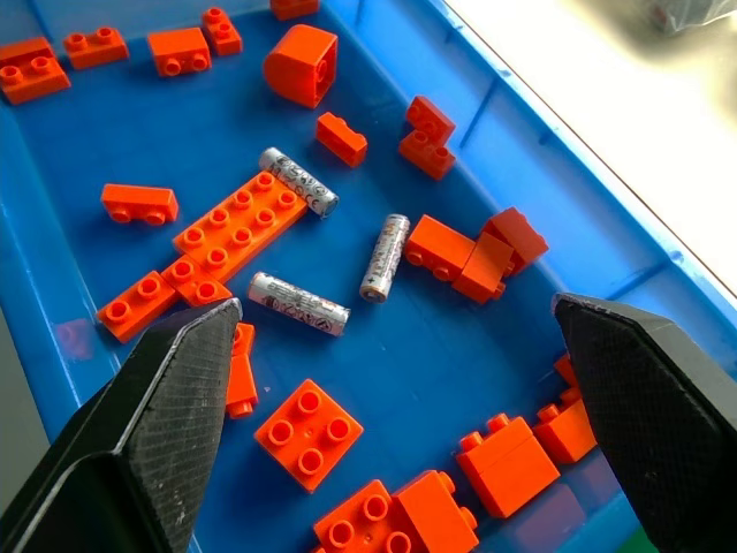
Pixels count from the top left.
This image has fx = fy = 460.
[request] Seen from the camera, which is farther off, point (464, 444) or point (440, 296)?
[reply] Point (440, 296) is the more distant one.
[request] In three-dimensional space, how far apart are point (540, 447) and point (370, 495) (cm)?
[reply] Straight line: 7.4 cm.
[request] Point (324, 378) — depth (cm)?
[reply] Close to 20.2 cm.
